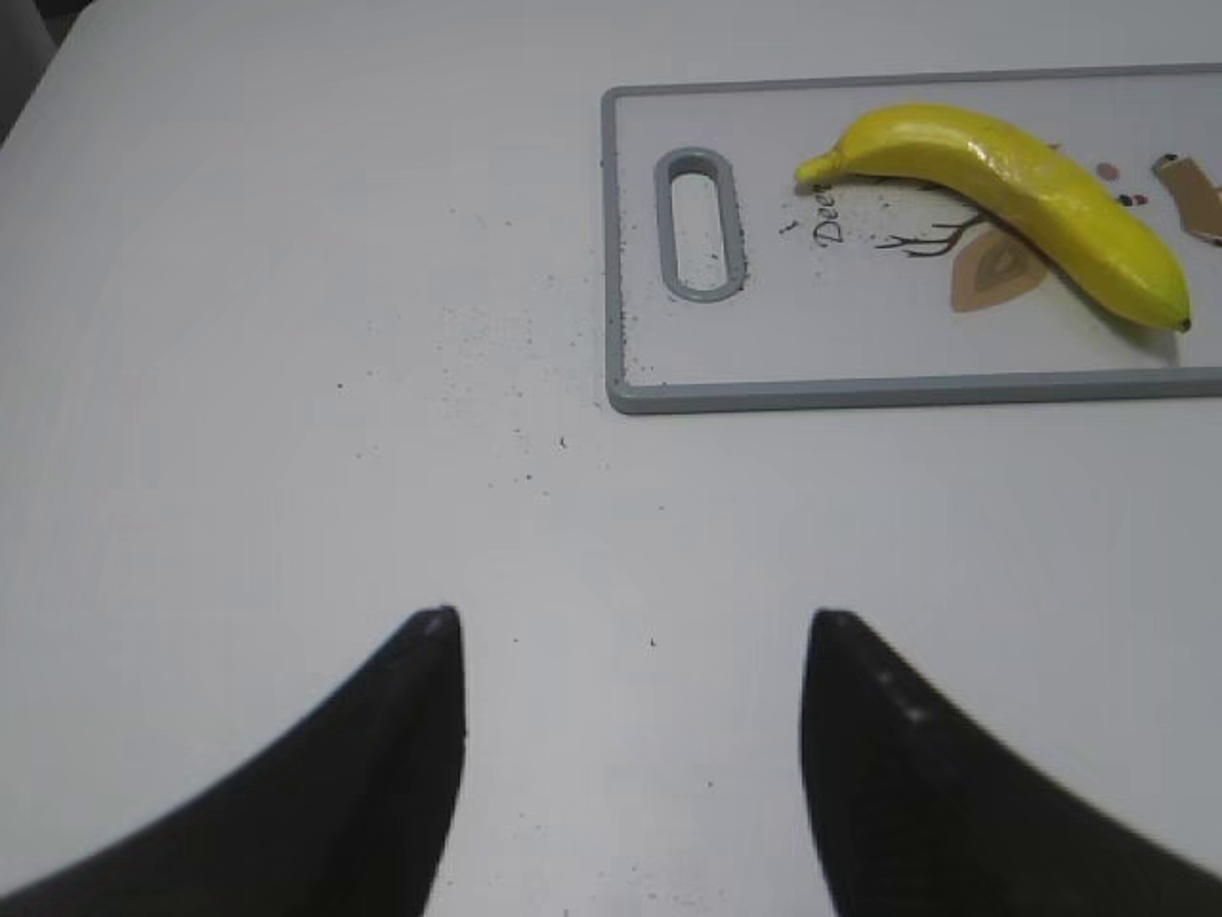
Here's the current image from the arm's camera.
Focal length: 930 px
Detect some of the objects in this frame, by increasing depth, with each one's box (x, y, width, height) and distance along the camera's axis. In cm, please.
- gray cutting board: [603, 65, 619, 348]; 43.5 cm
- yellow banana: [796, 103, 395, 228]; 43.7 cm

